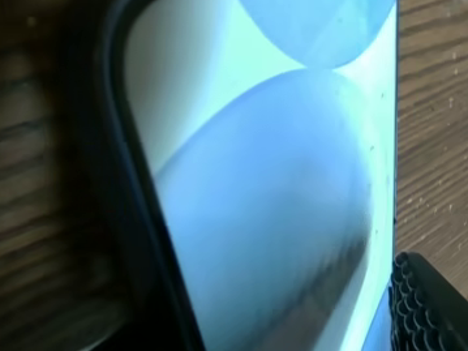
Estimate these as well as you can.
**Question:** If the end effector should aim straight at the phone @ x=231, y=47, what in-plane move is needed?
**Answer:** Approximately 0.009 metres left and 0.054 metres up.

